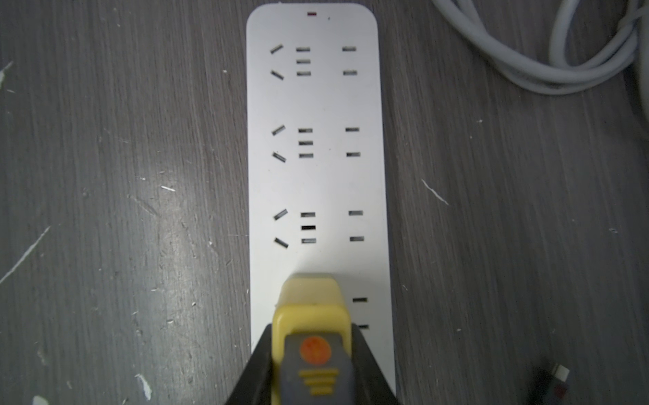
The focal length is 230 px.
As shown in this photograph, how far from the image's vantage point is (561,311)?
14.8 cm

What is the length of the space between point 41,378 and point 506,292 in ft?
0.920

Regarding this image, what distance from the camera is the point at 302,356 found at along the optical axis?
66mm

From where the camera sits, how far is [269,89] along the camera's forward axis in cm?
12.4

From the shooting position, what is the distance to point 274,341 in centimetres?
7.3

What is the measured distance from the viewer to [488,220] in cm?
14.9

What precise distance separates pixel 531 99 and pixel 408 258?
12.6 centimetres

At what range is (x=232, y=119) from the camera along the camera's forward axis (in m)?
0.141

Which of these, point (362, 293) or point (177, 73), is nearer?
point (362, 293)

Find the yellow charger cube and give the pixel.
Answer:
(311,295)

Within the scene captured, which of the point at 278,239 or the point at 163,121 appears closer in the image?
the point at 278,239

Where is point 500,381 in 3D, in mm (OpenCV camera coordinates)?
(106, 101, 143)

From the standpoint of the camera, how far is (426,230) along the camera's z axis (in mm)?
146

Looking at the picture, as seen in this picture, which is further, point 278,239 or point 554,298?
point 554,298

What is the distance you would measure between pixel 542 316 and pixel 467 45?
0.545 ft

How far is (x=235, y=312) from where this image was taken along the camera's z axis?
13.5 cm

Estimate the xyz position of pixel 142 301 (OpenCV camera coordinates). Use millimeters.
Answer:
(-108, 55, 131)

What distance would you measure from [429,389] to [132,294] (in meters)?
0.185
